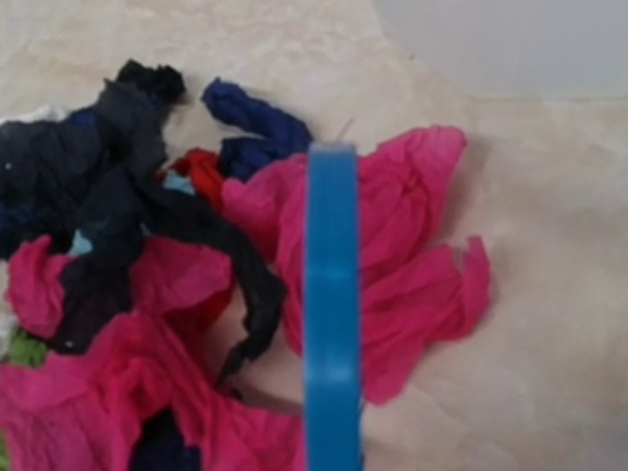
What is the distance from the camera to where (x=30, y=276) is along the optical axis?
0.283m

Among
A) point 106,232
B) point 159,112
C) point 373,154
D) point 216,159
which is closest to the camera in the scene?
point 106,232

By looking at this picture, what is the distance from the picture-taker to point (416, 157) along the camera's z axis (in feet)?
0.984

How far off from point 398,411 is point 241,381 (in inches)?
2.20

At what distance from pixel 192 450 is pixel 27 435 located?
0.173ft

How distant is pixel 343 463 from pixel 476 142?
0.232m

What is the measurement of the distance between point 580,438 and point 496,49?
144 millimetres

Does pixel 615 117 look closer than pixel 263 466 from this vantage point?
No

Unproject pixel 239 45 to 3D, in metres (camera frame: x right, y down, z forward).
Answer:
(-0.035, -0.088, 0.390)

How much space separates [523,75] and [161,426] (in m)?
0.187

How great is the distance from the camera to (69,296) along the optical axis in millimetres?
264

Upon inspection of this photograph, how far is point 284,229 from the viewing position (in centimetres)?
28.1

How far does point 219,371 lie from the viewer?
0.279 meters

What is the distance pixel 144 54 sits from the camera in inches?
15.82

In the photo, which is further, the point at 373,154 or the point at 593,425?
the point at 373,154

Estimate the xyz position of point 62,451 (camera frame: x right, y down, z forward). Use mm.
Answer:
(-78, 68, 257)

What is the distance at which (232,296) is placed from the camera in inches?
12.27

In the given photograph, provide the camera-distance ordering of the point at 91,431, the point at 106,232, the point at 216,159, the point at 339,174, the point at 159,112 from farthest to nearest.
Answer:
the point at 159,112
the point at 216,159
the point at 106,232
the point at 91,431
the point at 339,174

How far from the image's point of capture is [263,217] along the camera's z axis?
297 millimetres

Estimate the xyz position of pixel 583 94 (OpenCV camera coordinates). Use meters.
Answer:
(0.107, -0.055, 0.325)

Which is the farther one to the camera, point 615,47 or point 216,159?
point 216,159

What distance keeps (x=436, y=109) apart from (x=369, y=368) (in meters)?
0.119

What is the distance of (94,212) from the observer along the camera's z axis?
0.282 m
